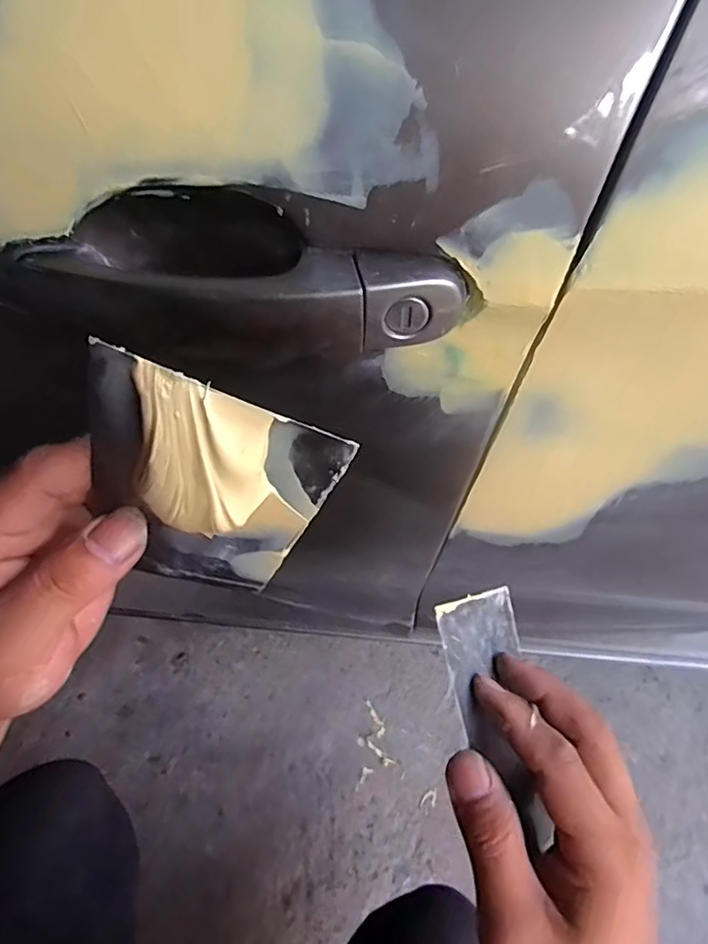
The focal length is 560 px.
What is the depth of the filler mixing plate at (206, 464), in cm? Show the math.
Edge pixels: (89, 344), (356, 452)
Real size: about 9.9 cm
Size in pixels = sqrt((356 - 89)^2 + (452 - 344)^2) = 288 px
Depth = focal length * real size / size in pixels = 560 * 9.9 / 288 = 19.2 cm
